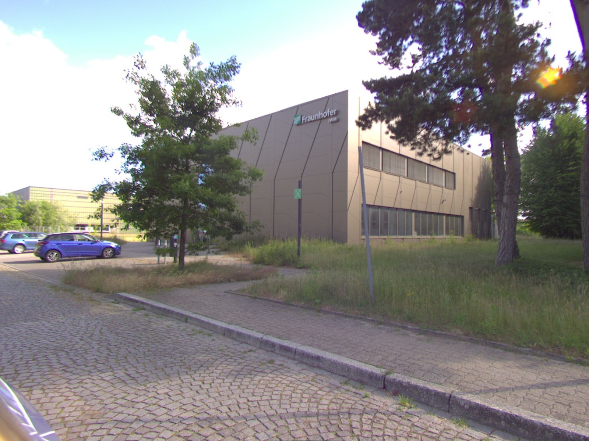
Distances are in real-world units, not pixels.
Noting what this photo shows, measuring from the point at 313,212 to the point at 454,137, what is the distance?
617 inches

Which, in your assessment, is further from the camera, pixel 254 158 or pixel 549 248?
pixel 254 158

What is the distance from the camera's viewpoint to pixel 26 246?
26.1 metres

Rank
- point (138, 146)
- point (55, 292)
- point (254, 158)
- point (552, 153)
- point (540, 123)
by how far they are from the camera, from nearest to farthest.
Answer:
point (540, 123)
point (55, 292)
point (138, 146)
point (254, 158)
point (552, 153)

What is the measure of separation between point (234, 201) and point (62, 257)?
44.5 ft

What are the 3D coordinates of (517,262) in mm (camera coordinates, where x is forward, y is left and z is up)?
(10943, -6802, -1257)

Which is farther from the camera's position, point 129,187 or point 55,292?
point 129,187

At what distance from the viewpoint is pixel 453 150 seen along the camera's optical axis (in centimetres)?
953

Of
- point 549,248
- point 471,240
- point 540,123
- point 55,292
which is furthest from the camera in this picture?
point 471,240

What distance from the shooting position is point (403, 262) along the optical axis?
15.5 meters

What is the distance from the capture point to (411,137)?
10.7 metres

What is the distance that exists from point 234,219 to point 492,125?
26.2 feet

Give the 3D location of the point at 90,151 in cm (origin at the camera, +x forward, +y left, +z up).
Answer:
(1061, 577, 190)

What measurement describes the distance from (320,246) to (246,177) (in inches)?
356

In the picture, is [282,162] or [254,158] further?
[254,158]

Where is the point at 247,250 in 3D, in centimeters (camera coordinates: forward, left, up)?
(2000, 254, -161)

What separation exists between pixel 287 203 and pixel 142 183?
15793 mm

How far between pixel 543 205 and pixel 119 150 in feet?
151

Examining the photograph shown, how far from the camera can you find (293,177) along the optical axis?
1013 inches

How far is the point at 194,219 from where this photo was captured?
1128 cm

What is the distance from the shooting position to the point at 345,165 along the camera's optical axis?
2260cm

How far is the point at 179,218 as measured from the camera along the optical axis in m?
12.2

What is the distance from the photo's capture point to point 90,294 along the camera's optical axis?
9.52m
